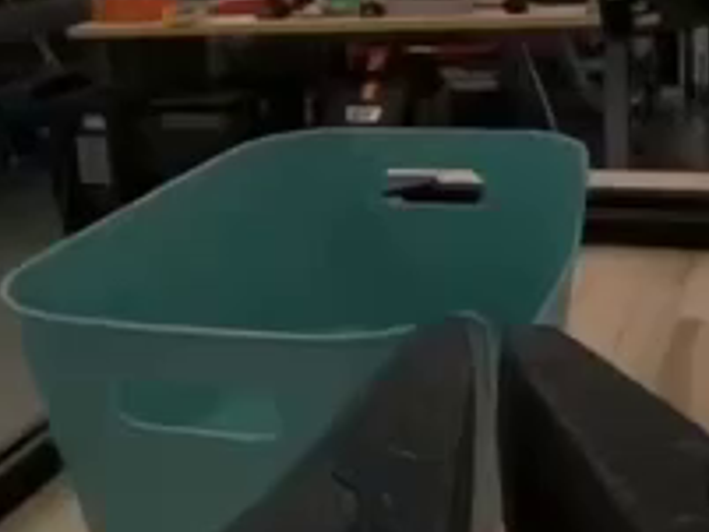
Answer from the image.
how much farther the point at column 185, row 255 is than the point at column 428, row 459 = 466 millimeters
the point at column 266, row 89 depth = 3369 millimeters
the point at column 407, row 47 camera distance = 3172 millimeters
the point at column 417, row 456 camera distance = 77 millimeters
